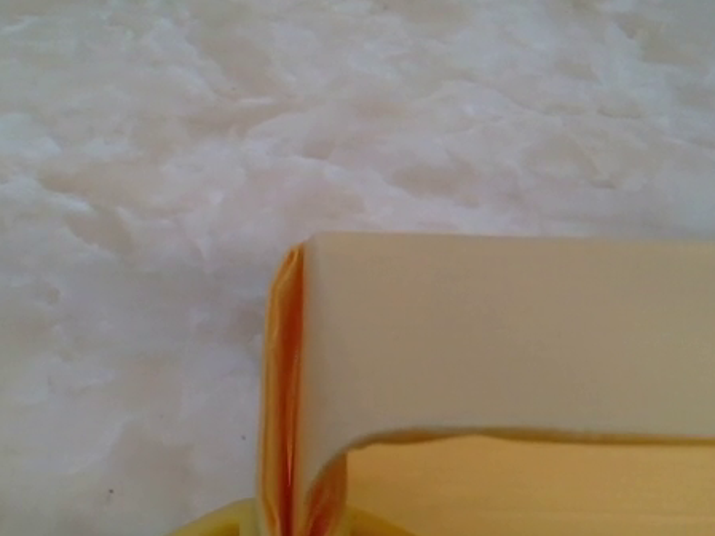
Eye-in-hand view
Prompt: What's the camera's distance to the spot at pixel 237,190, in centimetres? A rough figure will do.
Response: roughly 23 centimetres

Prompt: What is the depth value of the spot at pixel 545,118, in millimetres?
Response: roughly 271 millimetres

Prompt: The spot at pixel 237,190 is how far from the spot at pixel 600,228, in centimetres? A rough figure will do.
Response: roughly 13 centimetres

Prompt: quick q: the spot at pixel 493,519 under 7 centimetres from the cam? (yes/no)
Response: no

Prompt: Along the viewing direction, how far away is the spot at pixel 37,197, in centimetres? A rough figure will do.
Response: roughly 21 centimetres

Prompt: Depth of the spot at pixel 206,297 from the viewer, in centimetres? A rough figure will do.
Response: roughly 20 centimetres

